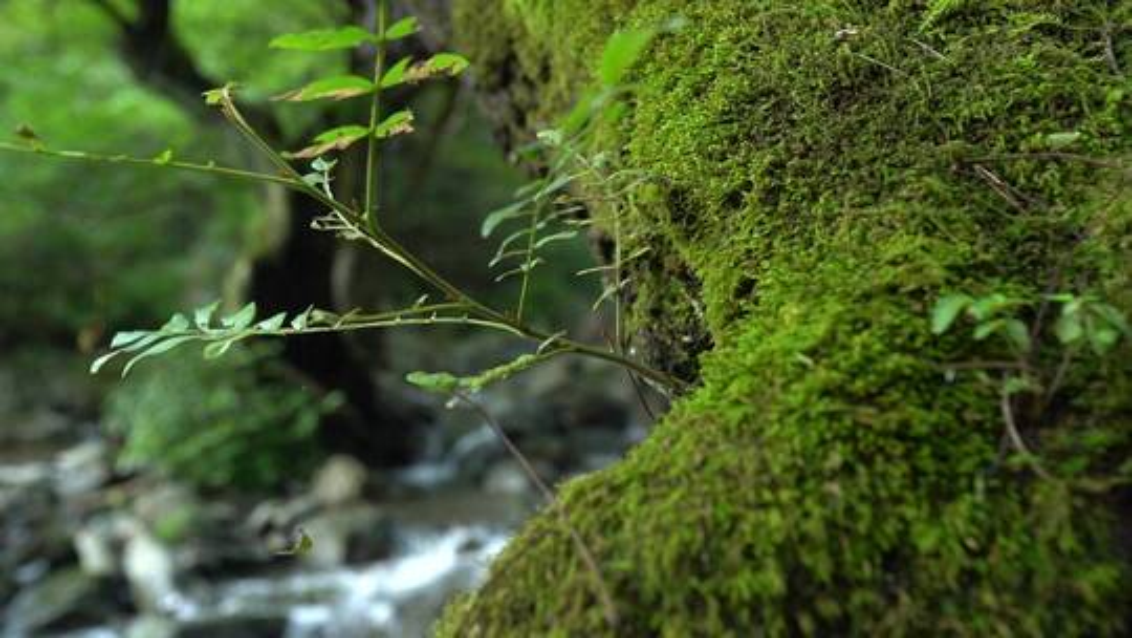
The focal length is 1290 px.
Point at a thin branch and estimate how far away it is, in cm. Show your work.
Pixel: (556, 508)
Endpoints: (462, 393), (617, 624)
Apparent span = √((617 − 462)² + (624 − 393)²) = 278 px
Actual span ≈ 11.5 cm
Depth = focal length × actual span ÷ apparent span = 1290 × 11.5 ÷ 278 = 53.4 cm
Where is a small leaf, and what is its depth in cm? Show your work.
Pixel: (323, 38)
Endpoints: (269, 45), (372, 36)
Apparent span = √((372 − 269)² + (45 − 36)²) = 103 px
Actual span ≈ 4.5 cm
Depth = focal length × actual span ÷ apparent span = 1290 × 4.5 ÷ 103 = 56.4 cm
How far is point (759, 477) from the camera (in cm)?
54.4
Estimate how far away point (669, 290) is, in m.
0.660
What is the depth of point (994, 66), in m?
0.634
